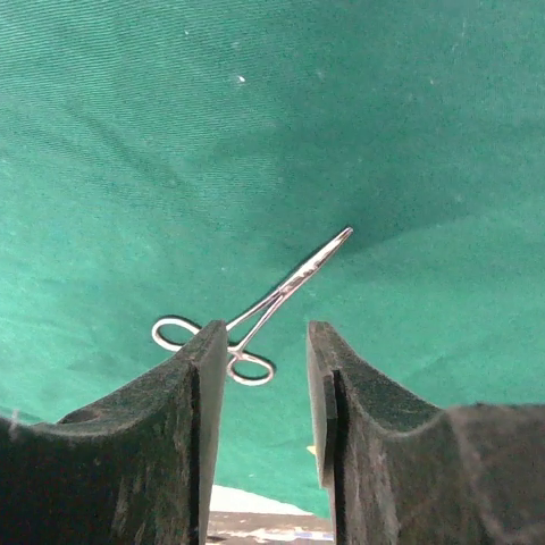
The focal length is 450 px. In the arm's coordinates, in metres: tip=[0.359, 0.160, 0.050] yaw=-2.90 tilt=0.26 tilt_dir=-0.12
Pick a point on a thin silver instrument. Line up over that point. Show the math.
Thin silver instrument: at (303, 273)
Where the gripper would land: (287, 266)
Offset right in the picture ≈ 0.007 m
Offset up in the picture ≈ -0.002 m
Picture right, in the arm's axes = (cos(yaw), sin(yaw)) = (cos(-2.90), sin(-2.90)) = (-0.971, -0.239)
Picture up, in the arm's axes = (-sin(yaw), cos(yaw)) = (0.239, -0.971)
Move = offset right · picture right + offset up · picture up = 0.007 · (-0.971, -0.239) + (-0.002) · (0.239, -0.971) = (-0.007, 0.000) m
Target = tip + move = (0.359, 0.160) + (-0.007, 0.000) = (0.352, 0.160) m
Length of the move = √((-0.007)² + 0.000²) = 0.007 m
Already lined up (within 0.02 m)? 0.007 < 0.02, so yes
